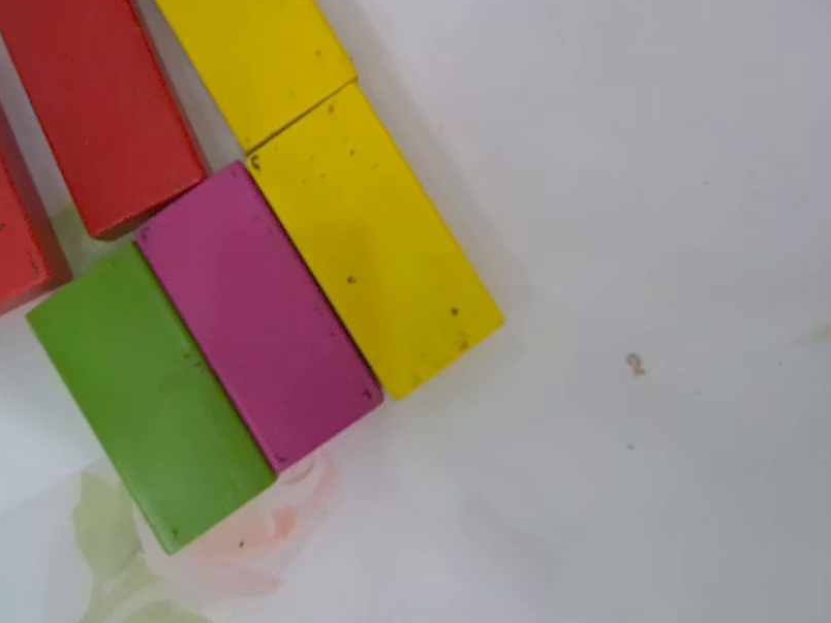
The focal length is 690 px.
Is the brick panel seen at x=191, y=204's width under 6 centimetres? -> Yes
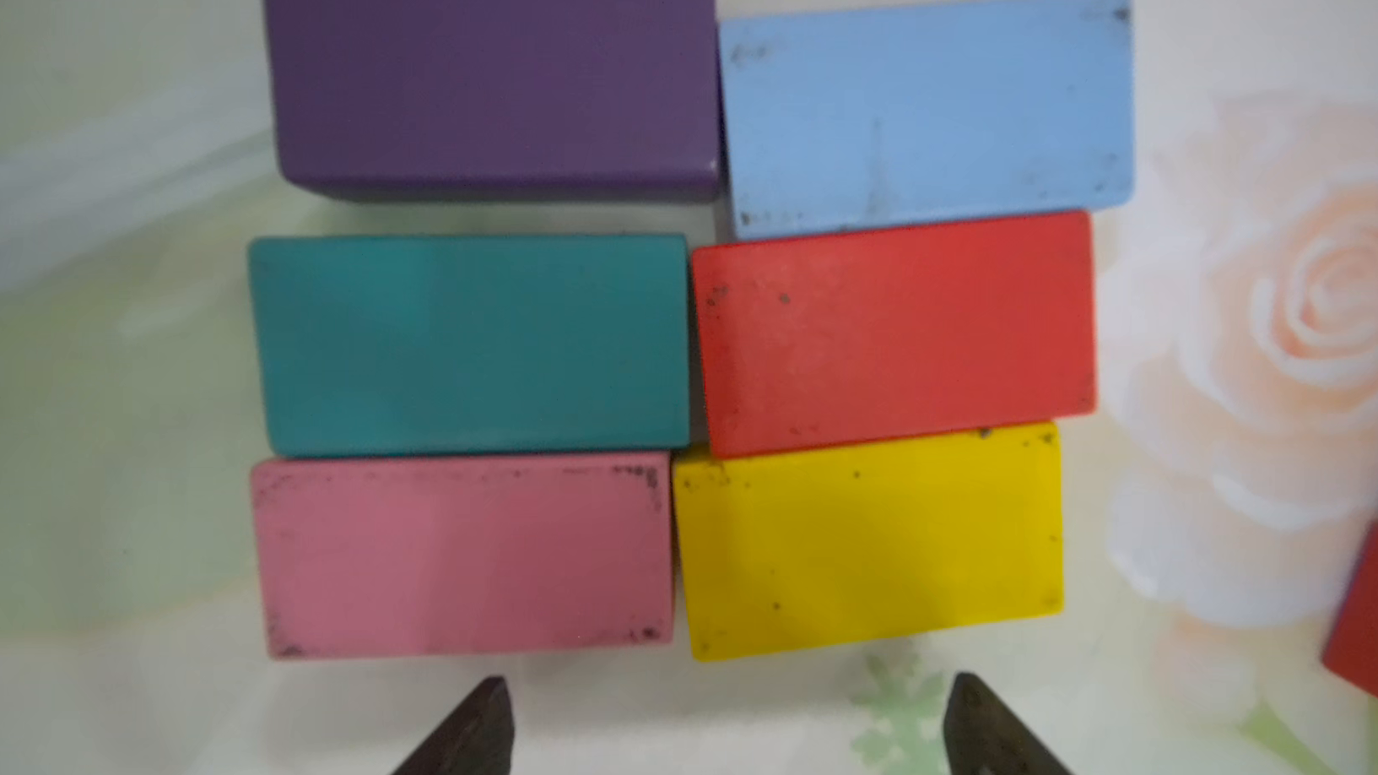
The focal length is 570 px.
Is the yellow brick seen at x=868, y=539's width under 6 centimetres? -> Yes
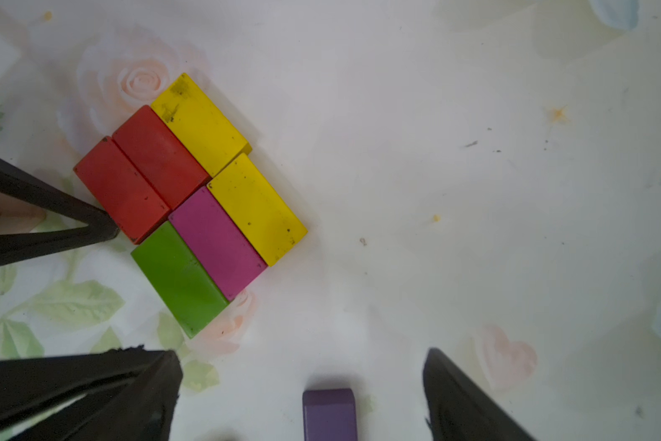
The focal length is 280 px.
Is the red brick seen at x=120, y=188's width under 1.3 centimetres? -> No
